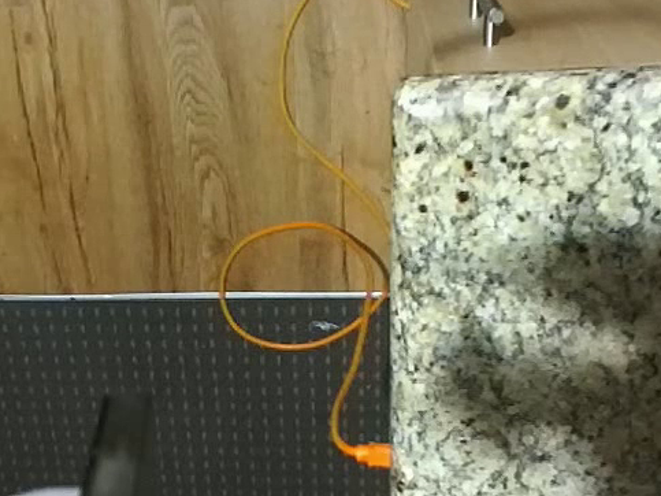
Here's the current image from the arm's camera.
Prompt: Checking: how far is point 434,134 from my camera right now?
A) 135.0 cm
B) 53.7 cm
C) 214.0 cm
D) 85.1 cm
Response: B

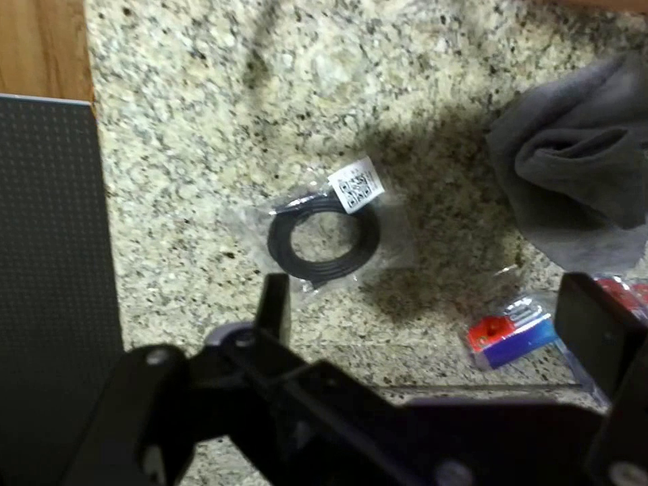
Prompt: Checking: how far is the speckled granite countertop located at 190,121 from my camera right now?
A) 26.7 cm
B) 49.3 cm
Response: B

